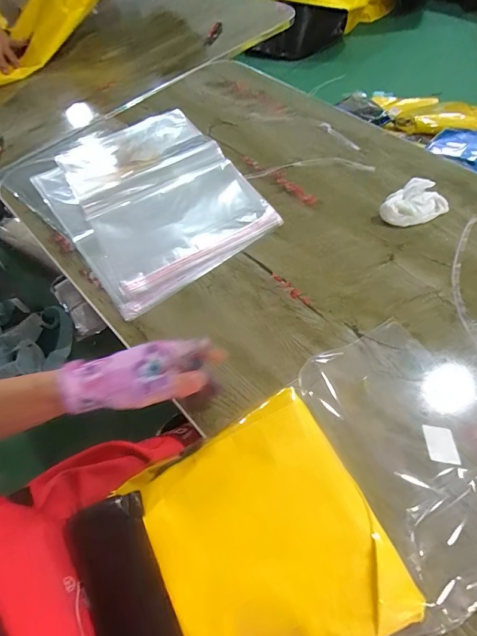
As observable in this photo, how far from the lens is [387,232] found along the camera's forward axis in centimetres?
55.0

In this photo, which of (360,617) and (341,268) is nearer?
(360,617)

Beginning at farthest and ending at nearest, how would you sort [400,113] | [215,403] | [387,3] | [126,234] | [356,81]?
1. [387,3]
2. [356,81]
3. [400,113]
4. [126,234]
5. [215,403]

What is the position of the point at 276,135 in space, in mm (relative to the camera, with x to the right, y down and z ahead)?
(73, -351, 687)

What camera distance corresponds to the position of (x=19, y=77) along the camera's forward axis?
0.857 meters

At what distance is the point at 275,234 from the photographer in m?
0.561

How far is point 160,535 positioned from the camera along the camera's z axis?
29.3 centimetres

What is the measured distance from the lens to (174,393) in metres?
0.318

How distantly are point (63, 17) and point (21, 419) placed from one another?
42.82 inches

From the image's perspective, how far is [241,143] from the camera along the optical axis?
27.93 inches

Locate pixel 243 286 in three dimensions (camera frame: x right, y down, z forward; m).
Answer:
(0.007, -0.046, 0.515)

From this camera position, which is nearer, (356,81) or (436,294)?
(436,294)

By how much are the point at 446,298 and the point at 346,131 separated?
403mm

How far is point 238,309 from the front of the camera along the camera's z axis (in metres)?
0.496

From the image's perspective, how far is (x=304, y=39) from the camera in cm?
172.3

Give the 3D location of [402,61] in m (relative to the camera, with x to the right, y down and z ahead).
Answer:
(0.774, -1.210, 1.684)

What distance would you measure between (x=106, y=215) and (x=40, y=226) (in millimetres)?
118

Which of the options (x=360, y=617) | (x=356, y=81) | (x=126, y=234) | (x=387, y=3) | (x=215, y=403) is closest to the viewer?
(x=360, y=617)

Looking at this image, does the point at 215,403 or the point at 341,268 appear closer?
the point at 215,403

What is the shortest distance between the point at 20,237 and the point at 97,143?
2.253 feet

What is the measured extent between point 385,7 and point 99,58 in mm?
1849

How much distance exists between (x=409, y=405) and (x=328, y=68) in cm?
183.6

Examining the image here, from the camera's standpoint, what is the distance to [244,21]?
980mm
